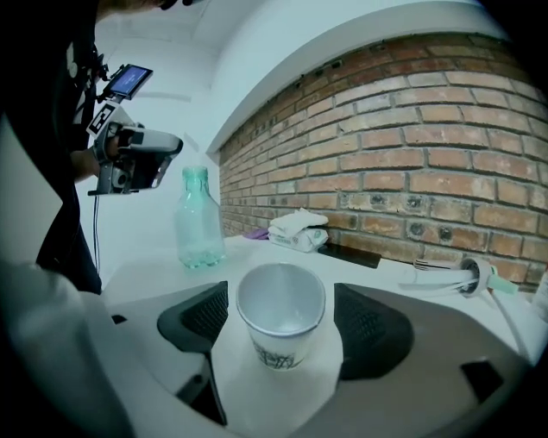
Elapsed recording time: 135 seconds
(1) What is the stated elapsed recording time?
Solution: The stated elapsed recording time is 135 seconds.
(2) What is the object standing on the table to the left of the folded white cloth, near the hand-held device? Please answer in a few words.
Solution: A translucent green glass bottle
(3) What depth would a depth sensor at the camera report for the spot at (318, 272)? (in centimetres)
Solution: 25.9
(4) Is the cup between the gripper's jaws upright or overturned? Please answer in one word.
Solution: Upright
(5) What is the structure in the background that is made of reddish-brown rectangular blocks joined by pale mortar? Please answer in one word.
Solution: Wall
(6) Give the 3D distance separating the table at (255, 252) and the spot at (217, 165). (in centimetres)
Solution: 123.2
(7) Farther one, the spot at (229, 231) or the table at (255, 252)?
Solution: spot at (229, 231)
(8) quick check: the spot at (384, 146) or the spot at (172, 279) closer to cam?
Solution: spot at (172, 279)
